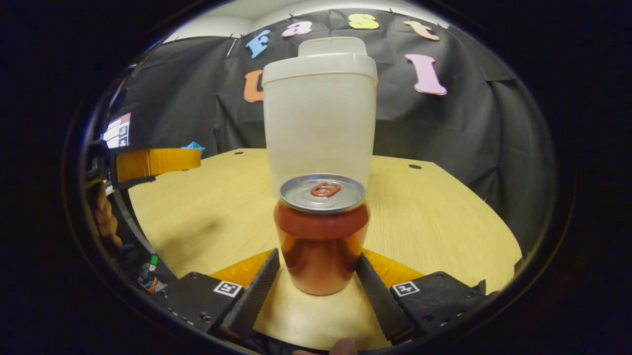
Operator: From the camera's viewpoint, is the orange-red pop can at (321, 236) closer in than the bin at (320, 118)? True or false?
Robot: True.
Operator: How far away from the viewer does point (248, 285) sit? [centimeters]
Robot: Maybe 7.7 centimeters.
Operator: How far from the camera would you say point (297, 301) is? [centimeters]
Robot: Depth: 10.7 centimeters.
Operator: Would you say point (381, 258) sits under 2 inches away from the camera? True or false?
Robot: False.
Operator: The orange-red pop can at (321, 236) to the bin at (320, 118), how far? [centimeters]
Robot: Around 21.0 centimeters, point to point.
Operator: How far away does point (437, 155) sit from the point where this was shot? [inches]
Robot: It's about 23.3 inches away.
